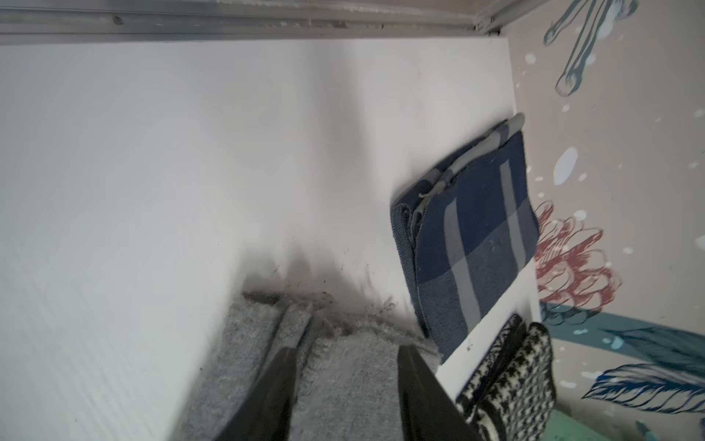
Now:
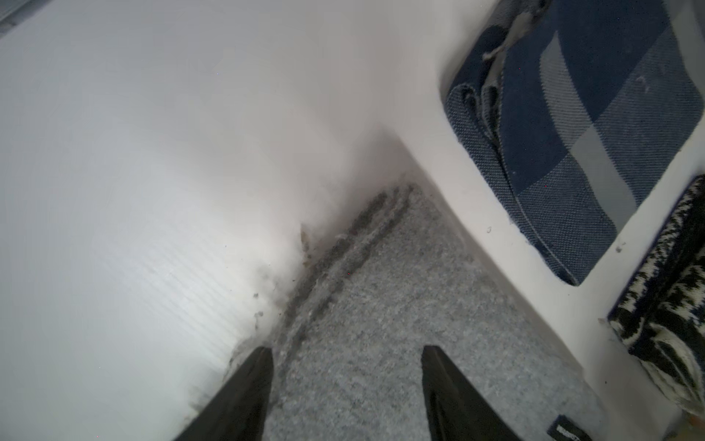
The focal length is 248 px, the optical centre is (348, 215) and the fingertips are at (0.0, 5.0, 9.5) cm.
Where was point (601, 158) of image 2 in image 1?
[466, 280]
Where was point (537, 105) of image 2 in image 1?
[439, 234]
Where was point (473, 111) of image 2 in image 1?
[406, 221]
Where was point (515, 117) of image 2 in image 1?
[427, 236]
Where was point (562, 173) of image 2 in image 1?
[445, 280]
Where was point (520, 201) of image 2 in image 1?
[419, 290]
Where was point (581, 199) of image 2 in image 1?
[452, 302]
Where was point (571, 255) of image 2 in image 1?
[441, 340]
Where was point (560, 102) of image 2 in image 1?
[450, 237]
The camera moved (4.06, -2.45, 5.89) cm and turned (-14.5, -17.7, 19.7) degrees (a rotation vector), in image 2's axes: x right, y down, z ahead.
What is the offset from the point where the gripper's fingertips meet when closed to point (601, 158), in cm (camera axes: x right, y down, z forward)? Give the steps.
In image 1: (466, 280)
Lens distortion: small, but non-square pixels can throw off triangulation
Estimated depth ≈ 20.7 cm
Right of the camera ≈ 21.2 cm
Down from the camera ≈ -4.4 cm
Offset = (right, down, depth) - fingertips = (21.2, -4.4, 20.7) - (0.0, 5.0, 9.5) = (21.2, -9.4, 11.2) cm
Between the fingers? no
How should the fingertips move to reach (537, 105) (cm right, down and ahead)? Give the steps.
In image 1: (439, 234)
Lens distortion: small
With the camera's turn undone = (439, 234) rotated by (14.5, 17.7, -19.7) degrees = (534, 114)
Disparity in y = 114 - 105 = 9 px, too small to triangulate
Estimated depth ≈ 18.0 cm
Right of the camera ≈ 13.8 cm
Down from the camera ≈ -7.5 cm
Offset = (right, down, depth) - fingertips = (13.8, -7.5, 18.0) - (0.0, 5.0, 9.5) = (13.8, -12.5, 8.5) cm
Between the fingers? no
